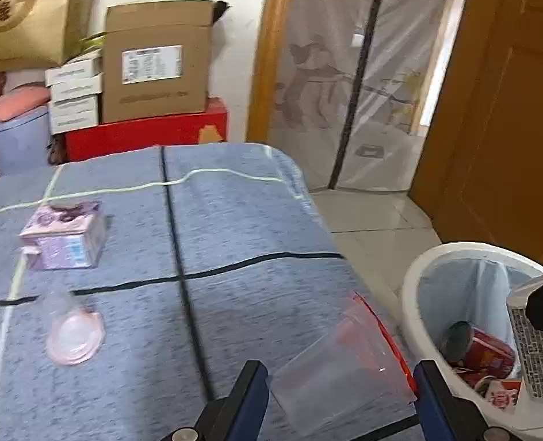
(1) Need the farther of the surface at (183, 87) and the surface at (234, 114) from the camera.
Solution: the surface at (234, 114)
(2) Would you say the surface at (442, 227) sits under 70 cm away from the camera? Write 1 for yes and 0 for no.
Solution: 0
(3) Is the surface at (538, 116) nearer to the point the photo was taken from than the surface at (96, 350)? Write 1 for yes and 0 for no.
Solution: 0
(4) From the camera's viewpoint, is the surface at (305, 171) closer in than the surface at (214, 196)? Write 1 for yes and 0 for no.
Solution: 0
